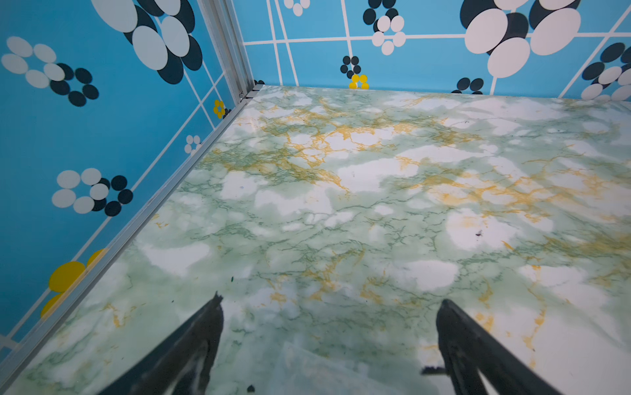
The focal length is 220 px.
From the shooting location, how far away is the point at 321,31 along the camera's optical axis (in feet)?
1.271

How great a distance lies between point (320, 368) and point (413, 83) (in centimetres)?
42.7

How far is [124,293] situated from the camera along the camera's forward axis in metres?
0.191

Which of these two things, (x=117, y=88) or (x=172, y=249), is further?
(x=117, y=88)

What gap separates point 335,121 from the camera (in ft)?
1.123

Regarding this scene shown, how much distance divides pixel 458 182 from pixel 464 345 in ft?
0.656

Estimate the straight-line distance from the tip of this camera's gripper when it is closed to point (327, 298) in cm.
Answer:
8.6

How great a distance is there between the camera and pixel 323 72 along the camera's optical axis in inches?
17.07

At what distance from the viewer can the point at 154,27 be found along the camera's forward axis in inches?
11.22

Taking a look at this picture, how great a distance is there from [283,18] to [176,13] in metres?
0.163

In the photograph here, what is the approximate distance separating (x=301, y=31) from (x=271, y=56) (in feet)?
0.250

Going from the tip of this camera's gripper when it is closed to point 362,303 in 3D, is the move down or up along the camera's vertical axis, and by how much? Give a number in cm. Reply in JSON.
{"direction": "down", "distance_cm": 3.5}

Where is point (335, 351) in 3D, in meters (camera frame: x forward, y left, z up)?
(0.153, -0.006, -0.108)

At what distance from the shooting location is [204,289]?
0.613 ft

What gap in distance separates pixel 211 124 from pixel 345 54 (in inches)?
10.59

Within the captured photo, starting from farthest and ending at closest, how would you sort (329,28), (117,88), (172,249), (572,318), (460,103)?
(329,28) > (460,103) > (117,88) > (172,249) > (572,318)

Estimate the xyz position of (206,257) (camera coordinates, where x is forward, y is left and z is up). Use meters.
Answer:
(0.206, 0.111, -0.063)

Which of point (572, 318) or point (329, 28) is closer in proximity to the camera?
point (572, 318)

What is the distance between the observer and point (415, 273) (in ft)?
0.598

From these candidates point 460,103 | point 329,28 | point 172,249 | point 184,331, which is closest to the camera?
point 184,331

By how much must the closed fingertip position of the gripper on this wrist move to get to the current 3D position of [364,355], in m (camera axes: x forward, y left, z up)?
(0.056, -0.027, -0.058)

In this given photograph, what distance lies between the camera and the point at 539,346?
0.479 ft

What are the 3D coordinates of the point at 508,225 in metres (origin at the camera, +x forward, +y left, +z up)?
(0.204, -0.169, -0.035)

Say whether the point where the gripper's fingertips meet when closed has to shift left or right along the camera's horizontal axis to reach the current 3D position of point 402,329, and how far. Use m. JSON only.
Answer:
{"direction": "right", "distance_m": 0.055}

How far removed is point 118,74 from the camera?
0.818 feet

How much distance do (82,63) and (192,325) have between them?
291 mm

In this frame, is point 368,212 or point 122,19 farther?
point 122,19
